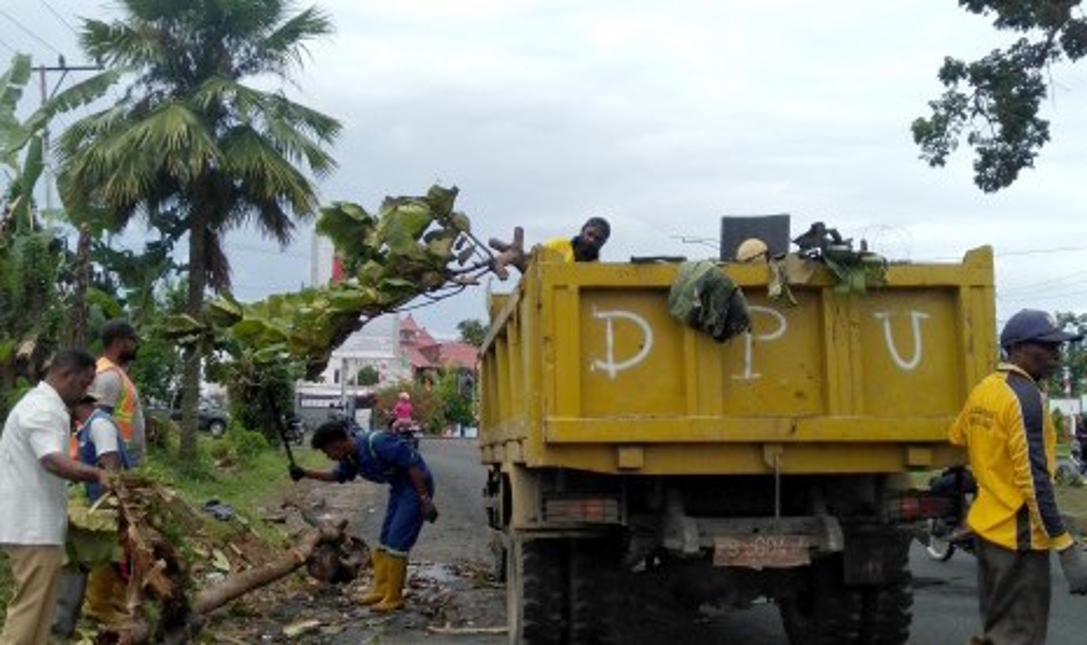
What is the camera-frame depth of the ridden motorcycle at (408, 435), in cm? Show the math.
Edge pixels: (391, 422), (420, 445)
Physical size across the line of sight ≈ 30.0 cm
Size in the image = √((420 − 391)² + (445 − 422)²) = 37 px
Focal length ≈ 1380 px
Distance from the camera = focal length × physical size ÷ size in the image = 1380 × 30.0 ÷ 37 = 1118.9 cm
